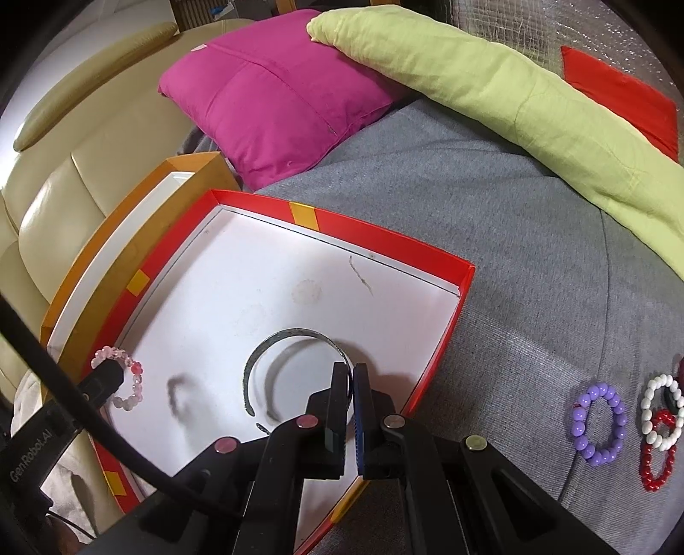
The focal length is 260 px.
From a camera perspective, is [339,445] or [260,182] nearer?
[339,445]

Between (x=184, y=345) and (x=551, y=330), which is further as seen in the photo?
(x=184, y=345)

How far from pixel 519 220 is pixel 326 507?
0.812ft

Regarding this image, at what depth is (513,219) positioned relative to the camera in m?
0.18

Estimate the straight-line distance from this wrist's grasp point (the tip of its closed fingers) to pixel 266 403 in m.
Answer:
0.05

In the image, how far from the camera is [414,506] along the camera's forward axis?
4.6cm

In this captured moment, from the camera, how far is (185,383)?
154 millimetres

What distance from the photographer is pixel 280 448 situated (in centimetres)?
6.5

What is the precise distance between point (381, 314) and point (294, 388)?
0.216ft

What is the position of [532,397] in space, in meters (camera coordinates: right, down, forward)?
(0.106, 0.056, 0.116)

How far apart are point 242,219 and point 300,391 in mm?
178

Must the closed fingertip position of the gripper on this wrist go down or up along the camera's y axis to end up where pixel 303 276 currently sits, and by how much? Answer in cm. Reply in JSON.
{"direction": "up", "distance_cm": 5.3}

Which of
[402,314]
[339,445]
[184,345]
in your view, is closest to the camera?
[339,445]

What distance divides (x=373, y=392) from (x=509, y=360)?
0.09 metres

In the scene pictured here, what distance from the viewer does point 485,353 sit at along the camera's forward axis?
135mm

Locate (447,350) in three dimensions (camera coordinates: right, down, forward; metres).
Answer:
(0.057, 0.029, 0.140)

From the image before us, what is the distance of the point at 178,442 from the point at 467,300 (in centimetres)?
21.6

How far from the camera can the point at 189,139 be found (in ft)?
1.10

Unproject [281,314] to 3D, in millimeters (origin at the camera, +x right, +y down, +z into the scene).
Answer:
(-42, 9, 166)

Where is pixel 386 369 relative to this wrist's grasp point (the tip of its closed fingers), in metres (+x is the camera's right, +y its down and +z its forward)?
(0.020, 0.001, 0.006)

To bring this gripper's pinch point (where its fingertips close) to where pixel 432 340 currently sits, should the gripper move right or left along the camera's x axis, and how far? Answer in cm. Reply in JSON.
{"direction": "right", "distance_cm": 4.6}

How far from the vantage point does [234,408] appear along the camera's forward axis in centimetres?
13.8

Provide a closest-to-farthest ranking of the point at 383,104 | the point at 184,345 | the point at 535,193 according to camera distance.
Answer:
1. the point at 184,345
2. the point at 535,193
3. the point at 383,104

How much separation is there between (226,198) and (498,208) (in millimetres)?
259

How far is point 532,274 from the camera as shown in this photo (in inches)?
6.12

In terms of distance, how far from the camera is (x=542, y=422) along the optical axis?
0.348 ft

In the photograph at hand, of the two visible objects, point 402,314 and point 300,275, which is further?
point 300,275
